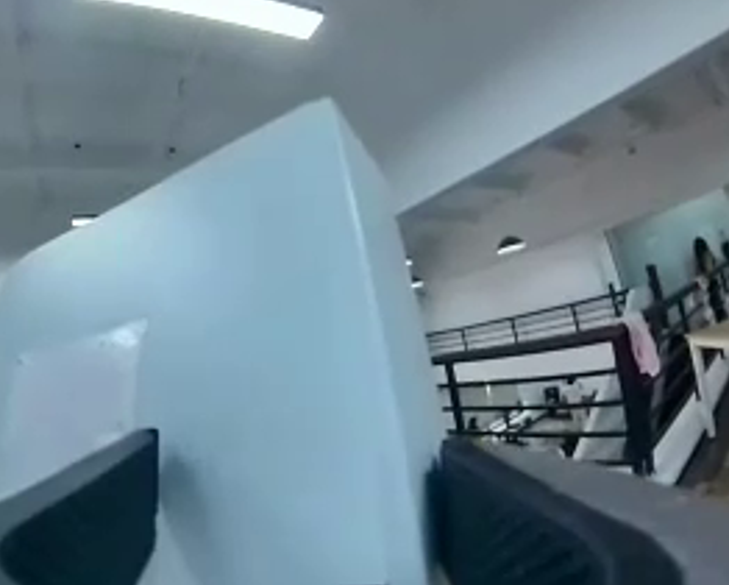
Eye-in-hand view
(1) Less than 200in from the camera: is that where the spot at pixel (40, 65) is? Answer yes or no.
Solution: Yes.
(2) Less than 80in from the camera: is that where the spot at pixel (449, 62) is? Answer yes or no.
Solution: No.
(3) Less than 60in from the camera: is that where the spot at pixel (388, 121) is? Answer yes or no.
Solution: No.
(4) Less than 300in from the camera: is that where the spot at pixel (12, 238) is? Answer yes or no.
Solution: Yes.
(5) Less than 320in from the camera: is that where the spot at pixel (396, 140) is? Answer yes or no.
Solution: Yes.
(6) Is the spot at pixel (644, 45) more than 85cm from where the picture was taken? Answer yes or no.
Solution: Yes.
